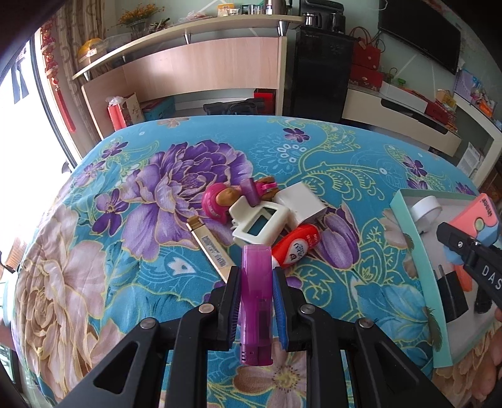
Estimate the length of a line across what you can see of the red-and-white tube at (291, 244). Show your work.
Physical size ≈ 2.5 cm
Edge pixels: (285, 236), (302, 257)
Size in the image = √((302 - 285)² + (257 - 236)²) = 27 px
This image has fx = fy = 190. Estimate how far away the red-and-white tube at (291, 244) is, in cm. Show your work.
Depth = focal length × physical size / size in the image = 190 × 2.5 / 27 = 17.6 cm
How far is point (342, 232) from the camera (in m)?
0.200
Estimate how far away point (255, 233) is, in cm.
17.4
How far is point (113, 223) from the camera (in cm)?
20.4
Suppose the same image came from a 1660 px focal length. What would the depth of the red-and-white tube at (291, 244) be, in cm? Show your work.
Depth = focal length × physical size / size in the image = 1660 × 2.5 / 27 = 153.7 cm
